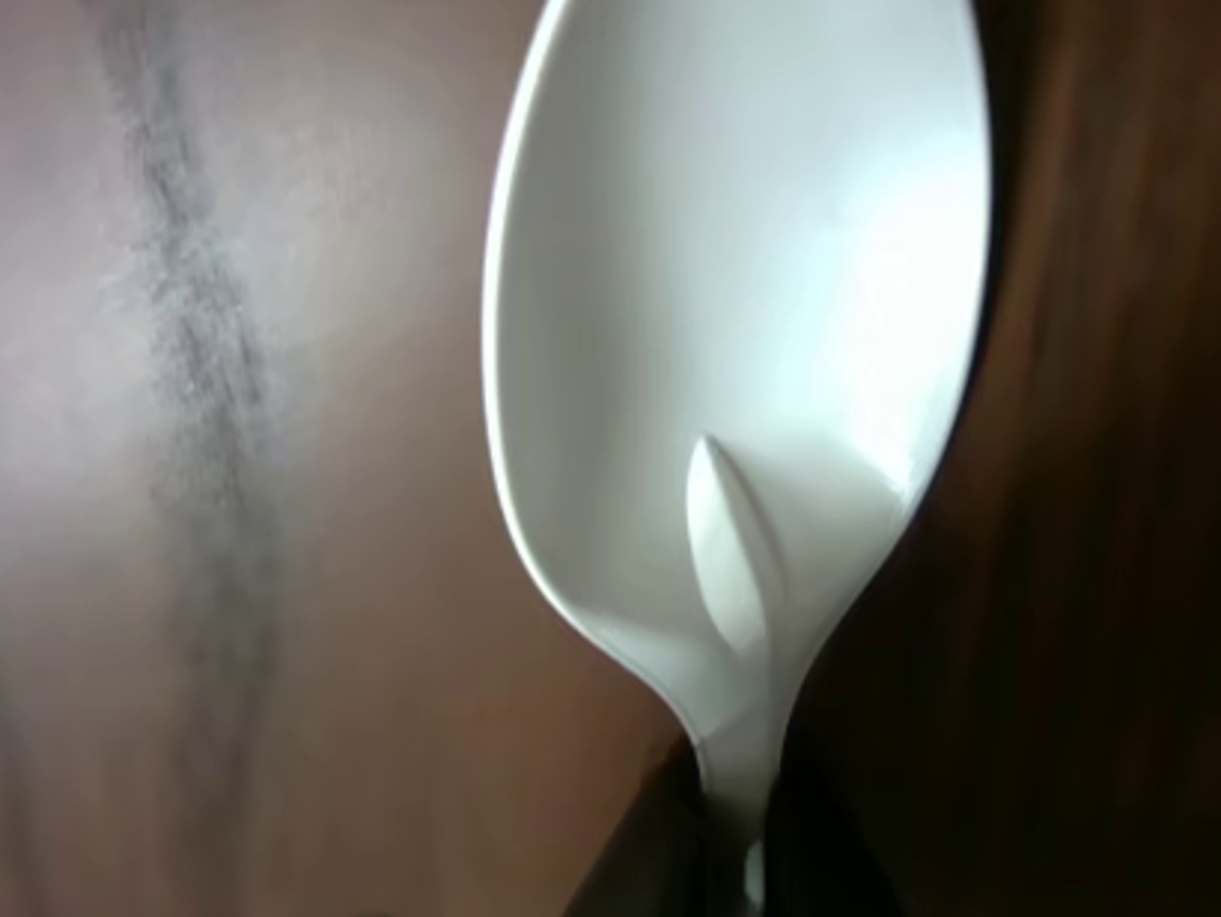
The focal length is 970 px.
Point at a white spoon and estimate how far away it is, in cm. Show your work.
Pixel: (740, 230)
Edge pixels: (485, 378), (959, 393)
Apparent size = √((959 - 485)² + (393 - 378)²) = 474 px
True size ≈ 3.9 cm
Depth = focal length × true size / apparent size = 970 × 3.9 / 474 = 8.0 cm
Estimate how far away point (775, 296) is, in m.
0.078
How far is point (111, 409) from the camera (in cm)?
8.1
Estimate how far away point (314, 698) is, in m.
0.092
